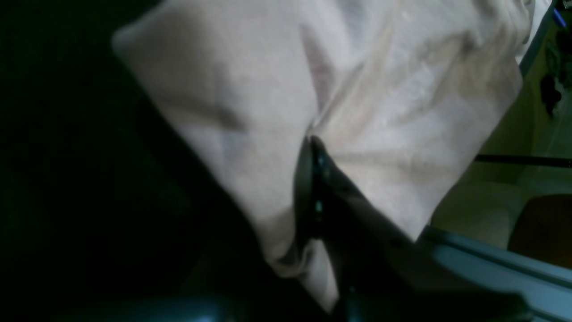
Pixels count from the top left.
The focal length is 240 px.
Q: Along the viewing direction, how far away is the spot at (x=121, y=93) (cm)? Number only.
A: 8
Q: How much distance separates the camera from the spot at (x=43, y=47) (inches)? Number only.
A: 3
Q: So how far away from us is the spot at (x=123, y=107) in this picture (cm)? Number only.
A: 8
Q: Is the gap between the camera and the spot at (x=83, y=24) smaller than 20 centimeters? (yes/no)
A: yes
